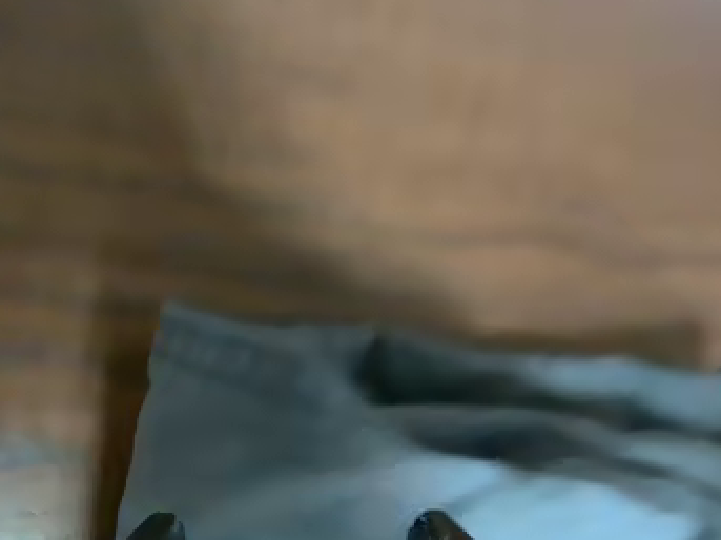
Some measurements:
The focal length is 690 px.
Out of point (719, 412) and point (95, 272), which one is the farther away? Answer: point (719, 412)
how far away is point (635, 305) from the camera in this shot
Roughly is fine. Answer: approximately 245 millimetres
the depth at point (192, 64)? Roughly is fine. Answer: approximately 158 millimetres
